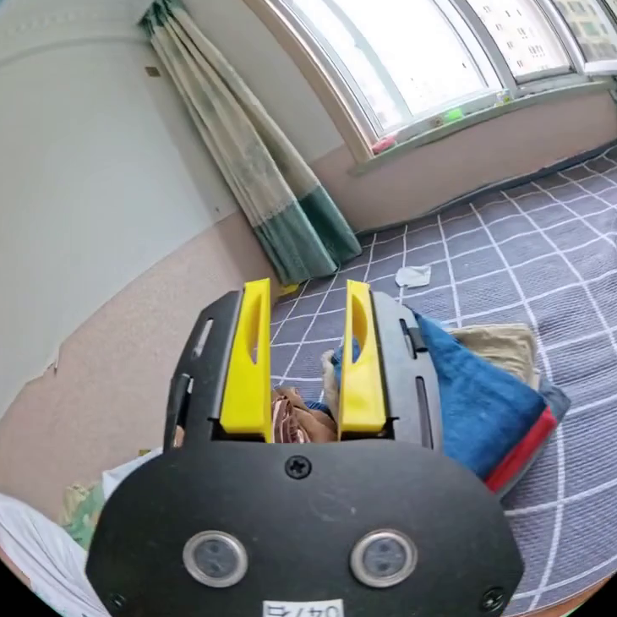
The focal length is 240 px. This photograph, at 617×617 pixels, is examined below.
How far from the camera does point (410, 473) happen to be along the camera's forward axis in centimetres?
4.6

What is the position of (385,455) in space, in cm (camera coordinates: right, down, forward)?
(1.8, 3.6, 5.0)

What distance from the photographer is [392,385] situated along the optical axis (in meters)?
0.07

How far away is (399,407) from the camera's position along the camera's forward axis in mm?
66

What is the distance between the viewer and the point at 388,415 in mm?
65

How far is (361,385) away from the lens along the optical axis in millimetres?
73

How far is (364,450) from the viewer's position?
0.168 feet

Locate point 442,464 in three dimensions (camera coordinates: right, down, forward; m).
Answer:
(0.033, 0.040, 0.047)

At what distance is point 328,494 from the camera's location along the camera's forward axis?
44mm

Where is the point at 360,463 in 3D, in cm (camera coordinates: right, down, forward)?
(1.2, 3.6, 4.9)

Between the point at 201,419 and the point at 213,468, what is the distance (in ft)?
0.06

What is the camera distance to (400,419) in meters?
0.06

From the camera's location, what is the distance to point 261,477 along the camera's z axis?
1.84 inches

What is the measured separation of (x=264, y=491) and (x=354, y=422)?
0.103 ft
